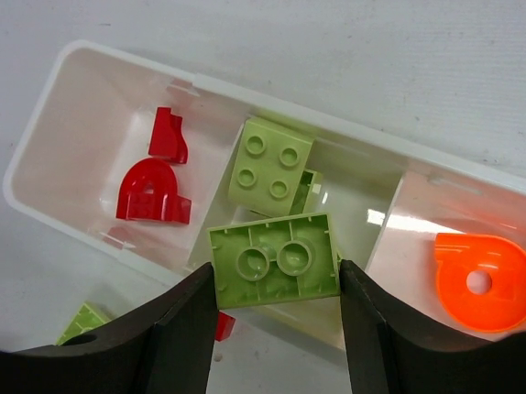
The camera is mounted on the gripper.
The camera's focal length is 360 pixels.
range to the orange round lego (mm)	177
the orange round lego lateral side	right
